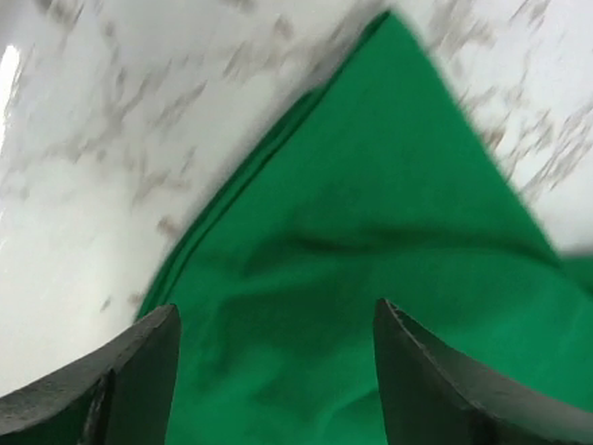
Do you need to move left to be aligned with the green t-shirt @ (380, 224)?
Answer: no
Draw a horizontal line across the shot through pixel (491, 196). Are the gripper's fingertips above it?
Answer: no
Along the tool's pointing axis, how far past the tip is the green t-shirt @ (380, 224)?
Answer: ~7.7cm
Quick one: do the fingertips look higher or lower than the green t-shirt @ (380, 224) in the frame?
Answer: lower
